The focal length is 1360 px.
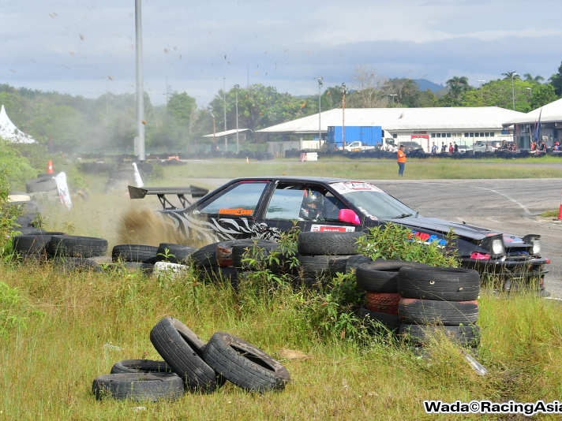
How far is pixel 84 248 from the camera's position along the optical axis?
1671 cm

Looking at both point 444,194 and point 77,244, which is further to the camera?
point 444,194

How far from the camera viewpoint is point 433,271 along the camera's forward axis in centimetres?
1046

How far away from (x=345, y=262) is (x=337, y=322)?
104 centimetres

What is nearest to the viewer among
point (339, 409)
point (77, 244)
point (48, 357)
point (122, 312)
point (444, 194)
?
point (339, 409)

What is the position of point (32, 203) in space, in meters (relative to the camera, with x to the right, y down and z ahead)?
(-4.77, -0.13, 26.16)

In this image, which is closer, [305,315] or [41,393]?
[41,393]

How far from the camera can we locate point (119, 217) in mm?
23269

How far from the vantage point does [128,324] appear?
42.3 feet

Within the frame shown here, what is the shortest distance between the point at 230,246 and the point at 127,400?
608cm

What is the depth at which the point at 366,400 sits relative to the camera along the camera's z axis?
28.4 ft

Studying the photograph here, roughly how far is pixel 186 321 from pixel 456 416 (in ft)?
18.3

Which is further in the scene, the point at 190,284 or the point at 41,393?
the point at 190,284

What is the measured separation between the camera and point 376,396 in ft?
28.9

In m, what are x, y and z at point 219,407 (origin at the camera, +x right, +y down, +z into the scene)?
(-0.39, 1.26, 8.68)

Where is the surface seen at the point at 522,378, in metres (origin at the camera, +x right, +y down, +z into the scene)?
(1.64, 1.14, 9.24)

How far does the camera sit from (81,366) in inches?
411

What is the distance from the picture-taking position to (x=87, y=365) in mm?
10478

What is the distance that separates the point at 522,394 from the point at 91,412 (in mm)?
2760

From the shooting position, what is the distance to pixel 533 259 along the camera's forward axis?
15.5 m

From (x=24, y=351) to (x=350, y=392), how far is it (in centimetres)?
321

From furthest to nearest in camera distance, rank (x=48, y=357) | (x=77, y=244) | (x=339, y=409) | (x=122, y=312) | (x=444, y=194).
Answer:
1. (x=444, y=194)
2. (x=77, y=244)
3. (x=122, y=312)
4. (x=48, y=357)
5. (x=339, y=409)

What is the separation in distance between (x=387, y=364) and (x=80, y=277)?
593cm
